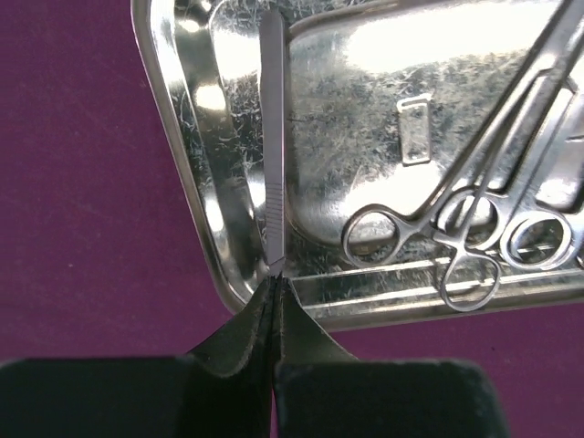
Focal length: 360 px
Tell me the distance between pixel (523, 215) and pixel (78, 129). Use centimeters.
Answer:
19.1 centimetres
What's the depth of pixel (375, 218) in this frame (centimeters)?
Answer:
15.4 centimetres
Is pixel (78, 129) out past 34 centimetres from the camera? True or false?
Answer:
false
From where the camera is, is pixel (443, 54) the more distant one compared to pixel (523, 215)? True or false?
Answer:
false
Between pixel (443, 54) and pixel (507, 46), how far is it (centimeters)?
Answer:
2.2 centimetres
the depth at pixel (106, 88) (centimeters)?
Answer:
14.1 centimetres
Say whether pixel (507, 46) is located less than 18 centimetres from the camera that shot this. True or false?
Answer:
true
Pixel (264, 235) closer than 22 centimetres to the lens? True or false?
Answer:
true
